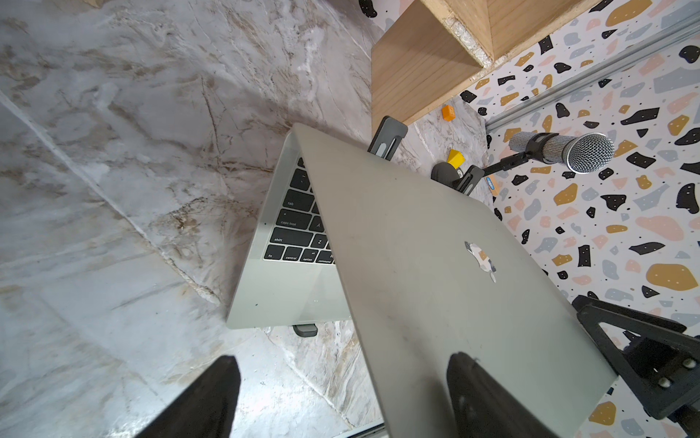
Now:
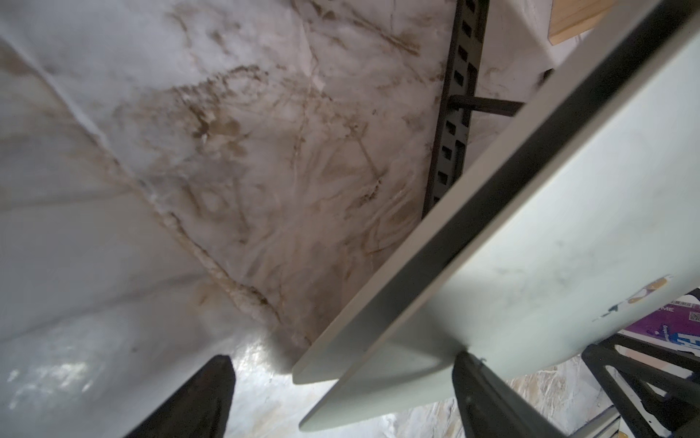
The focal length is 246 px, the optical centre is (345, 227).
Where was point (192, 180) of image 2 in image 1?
[178, 245]
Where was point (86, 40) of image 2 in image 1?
[140, 204]
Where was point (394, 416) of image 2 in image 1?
[294, 355]
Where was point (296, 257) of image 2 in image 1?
[226, 272]
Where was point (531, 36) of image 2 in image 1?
[358, 144]
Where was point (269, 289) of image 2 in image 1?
[214, 287]
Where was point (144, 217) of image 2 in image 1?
[160, 261]
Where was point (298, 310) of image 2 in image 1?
[229, 297]
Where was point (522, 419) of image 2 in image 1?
on the gripper
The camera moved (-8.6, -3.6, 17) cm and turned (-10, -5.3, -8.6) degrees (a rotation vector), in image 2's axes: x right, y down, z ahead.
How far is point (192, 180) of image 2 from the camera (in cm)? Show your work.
Match in image 1: (178, 245)
Lens distortion: small
Without the rotation = (178, 245) rotated by (10, 5.3, 8.6) degrees = (210, 180)
Shift in x = 210 - 192 = 18 px
Pixels from centre = 210 - 345 = -135 px
Depth = (focal length * move right - pixels from centre * move ahead) / shift = (246 * (-8.6) - (-135) * 17) / 18 = (-2115.6 - (-2295)) / 18 = 179.4 / 18 = 10.0 cm
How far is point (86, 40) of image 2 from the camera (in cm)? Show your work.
Match in image 1: (140, 204)
Lens distortion: small, but non-square pixels can throw off triangulation
Depth by eye ~ 8.2 cm
